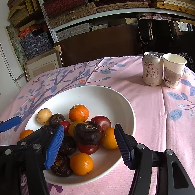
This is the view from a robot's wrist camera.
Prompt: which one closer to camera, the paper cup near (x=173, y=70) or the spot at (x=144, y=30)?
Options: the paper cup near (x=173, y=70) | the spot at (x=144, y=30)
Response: the paper cup near (x=173, y=70)

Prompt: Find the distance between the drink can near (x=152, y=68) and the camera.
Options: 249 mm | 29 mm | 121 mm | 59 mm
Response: 249 mm

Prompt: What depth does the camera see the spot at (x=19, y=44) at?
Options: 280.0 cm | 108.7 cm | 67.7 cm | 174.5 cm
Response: 108.7 cm

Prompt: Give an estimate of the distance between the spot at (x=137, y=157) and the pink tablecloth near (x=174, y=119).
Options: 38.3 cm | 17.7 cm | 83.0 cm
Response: 17.7 cm

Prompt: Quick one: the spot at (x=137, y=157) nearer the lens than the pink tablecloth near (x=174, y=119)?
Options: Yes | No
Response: Yes

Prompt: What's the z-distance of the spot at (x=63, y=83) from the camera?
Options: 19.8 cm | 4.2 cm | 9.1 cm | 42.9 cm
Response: 42.9 cm

